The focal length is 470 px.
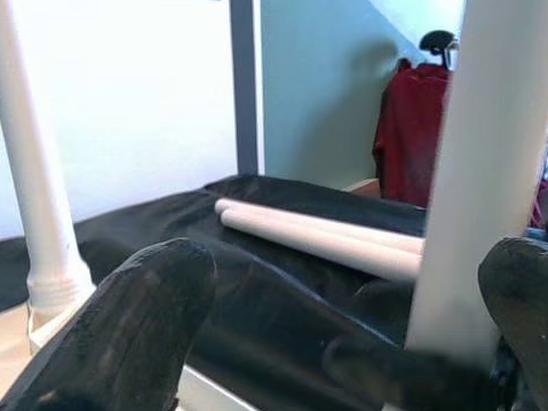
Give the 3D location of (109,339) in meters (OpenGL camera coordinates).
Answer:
(-0.023, -0.019, -0.065)

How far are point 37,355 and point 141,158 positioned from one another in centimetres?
84.4

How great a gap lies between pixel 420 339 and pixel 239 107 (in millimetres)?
896

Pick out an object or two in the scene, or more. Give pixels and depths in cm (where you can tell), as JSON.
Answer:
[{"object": "held leg", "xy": [501, 120], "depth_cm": 15.8}, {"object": "red garment", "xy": [410, 120]}]

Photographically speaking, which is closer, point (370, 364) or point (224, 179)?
point (370, 364)

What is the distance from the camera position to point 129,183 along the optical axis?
86.6cm

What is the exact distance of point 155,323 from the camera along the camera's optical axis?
0.07 meters

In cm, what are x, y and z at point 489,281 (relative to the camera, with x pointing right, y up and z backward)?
(4.6, -1.6, -9.6)

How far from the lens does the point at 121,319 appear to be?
0.07 metres

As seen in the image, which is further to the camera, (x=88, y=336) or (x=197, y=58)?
(x=197, y=58)

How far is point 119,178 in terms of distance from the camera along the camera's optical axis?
0.85m

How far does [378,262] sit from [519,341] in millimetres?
469

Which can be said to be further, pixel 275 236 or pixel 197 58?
pixel 197 58

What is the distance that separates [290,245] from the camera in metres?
0.67

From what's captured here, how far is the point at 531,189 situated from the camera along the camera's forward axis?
0.17 meters

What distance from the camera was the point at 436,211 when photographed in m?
0.18

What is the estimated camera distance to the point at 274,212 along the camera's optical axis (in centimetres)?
72.8

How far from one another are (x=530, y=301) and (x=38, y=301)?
1.127 feet
